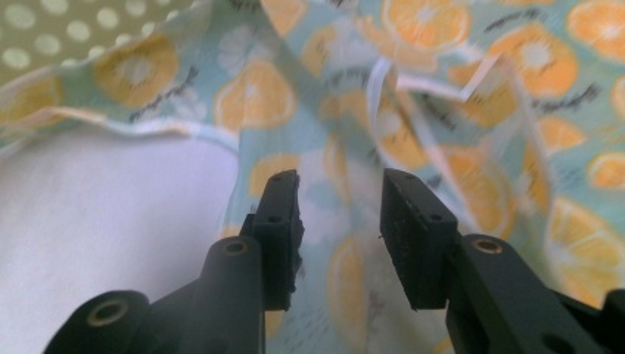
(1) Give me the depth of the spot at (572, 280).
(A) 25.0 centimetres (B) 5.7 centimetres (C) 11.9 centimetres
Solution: C
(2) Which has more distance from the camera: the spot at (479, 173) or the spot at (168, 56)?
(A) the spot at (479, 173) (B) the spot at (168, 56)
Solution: B
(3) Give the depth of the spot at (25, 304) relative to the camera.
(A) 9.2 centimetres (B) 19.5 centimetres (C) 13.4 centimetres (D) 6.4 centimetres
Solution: C
